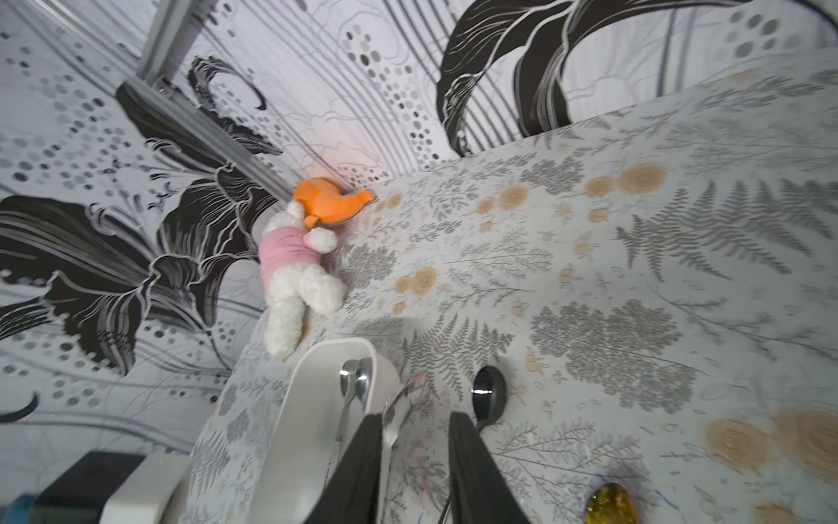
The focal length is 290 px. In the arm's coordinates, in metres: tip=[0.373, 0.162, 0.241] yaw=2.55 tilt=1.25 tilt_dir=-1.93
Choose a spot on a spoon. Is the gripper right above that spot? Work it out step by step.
Spoon: pixel (490, 383)
Spot straight below the gripper: (573, 493)
Gap right in the picture ≈ -0.045 m
Gap up in the picture ≈ 0.081 m
Picture right, in the arm's axes = (cos(yaw), sin(yaw)) = (cos(2.55), sin(2.55)) = (-0.830, 0.558)
Picture up, in the arm's axes = (-sin(yaw), cos(yaw)) = (-0.558, -0.830)
Move = gap right × picture right + gap up × picture up = -0.045 × (-0.830, 0.558) + 0.081 × (-0.558, -0.830) = (-0.008, -0.092) m
New position = tip + move = (0.373, 0.162) + (-0.008, -0.092) = (0.365, 0.070) m
Length of the move = √((-0.008)² + (-0.092)²) = 0.092 m
Lined up (within 0.02 m)? 0.092 ≥ 0.02, so no
